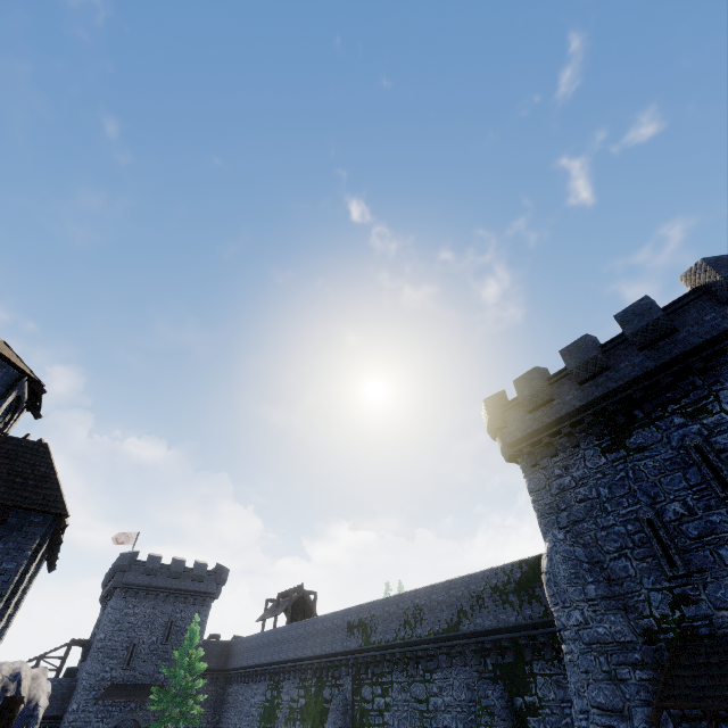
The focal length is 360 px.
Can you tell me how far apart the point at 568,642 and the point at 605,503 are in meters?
4.85

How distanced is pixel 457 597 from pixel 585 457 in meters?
11.1

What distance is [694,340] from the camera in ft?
41.8

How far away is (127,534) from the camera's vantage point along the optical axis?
149 feet

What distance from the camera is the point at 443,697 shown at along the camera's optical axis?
62.3 ft

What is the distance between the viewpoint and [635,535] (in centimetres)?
1238

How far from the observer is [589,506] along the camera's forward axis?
45.5 ft

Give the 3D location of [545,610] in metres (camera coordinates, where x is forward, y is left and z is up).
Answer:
(16.14, -8.05, -10.92)

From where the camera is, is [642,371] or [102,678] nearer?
[642,371]

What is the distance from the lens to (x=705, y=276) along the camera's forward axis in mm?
12953

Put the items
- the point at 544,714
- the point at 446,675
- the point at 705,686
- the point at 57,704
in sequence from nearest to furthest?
the point at 705,686 → the point at 544,714 → the point at 446,675 → the point at 57,704

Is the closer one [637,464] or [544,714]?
[637,464]

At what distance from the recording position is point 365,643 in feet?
79.9

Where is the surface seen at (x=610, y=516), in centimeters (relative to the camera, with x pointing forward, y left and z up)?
(1319, -892, -554)

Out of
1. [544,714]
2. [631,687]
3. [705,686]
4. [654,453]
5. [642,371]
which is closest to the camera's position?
[705,686]

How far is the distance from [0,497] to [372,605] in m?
21.9

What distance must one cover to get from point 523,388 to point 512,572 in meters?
9.20

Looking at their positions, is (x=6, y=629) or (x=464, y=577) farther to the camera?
(x=464, y=577)

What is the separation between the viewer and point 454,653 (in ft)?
63.7

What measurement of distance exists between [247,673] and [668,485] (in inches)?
1661

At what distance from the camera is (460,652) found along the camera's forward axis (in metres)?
18.9

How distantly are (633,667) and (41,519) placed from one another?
2004 cm

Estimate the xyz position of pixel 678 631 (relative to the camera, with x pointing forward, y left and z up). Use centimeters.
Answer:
(1062, -918, -782)
